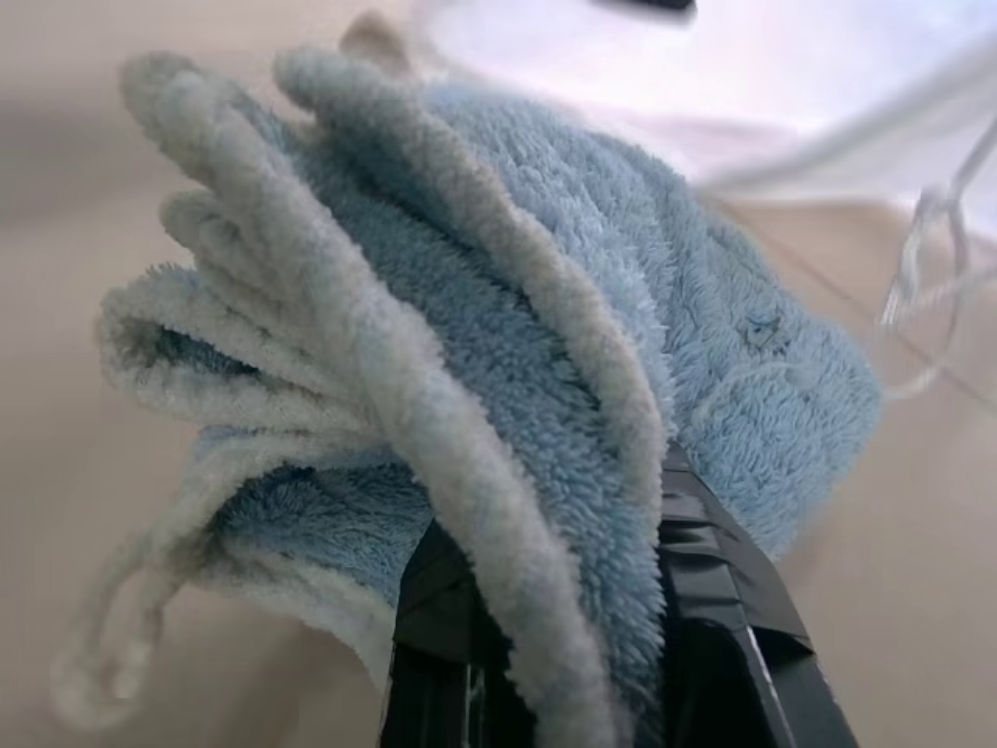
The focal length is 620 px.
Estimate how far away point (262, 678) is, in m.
0.106
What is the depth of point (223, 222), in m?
0.067
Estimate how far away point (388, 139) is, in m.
0.062
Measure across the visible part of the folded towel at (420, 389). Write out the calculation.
Actual size ≈ 12.1 cm
Endpoints: (104, 356), (866, 437)
Size in the image = sqrt((866 - 104)^2 + (437 - 356)^2) = 766 px
